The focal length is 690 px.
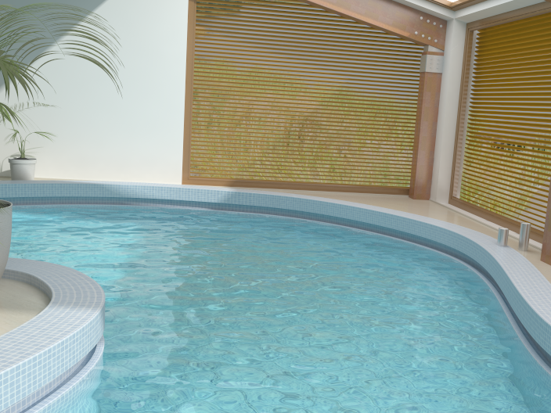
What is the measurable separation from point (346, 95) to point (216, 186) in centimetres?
286

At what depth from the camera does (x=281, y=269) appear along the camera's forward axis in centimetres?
746

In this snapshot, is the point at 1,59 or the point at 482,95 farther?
the point at 482,95

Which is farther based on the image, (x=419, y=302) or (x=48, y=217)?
(x=48, y=217)

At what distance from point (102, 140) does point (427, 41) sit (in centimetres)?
568

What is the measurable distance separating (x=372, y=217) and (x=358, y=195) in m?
2.26

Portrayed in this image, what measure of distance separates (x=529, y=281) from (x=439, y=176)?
573cm

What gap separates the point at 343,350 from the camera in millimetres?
5074

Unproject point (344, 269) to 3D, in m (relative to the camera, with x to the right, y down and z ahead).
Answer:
(0.77, 0.70, 7.62)

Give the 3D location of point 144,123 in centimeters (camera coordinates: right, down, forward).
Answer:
(-216, -136, 1170)

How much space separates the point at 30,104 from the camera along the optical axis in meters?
11.5

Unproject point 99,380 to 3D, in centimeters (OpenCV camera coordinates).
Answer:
(-109, 108, 433)

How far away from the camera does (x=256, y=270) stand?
7364 millimetres

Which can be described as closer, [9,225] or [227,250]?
[9,225]

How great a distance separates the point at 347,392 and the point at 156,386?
1.18 m

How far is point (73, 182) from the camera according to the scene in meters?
10.9

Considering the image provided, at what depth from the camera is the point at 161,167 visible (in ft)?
38.8

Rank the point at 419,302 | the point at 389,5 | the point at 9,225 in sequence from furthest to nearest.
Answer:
the point at 389,5, the point at 419,302, the point at 9,225

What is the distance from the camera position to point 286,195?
36.0 ft

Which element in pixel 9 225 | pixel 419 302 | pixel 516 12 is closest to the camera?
pixel 9 225

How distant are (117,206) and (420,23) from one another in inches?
229

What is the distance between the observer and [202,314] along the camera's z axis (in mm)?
5748

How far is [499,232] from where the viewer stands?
25.3 ft
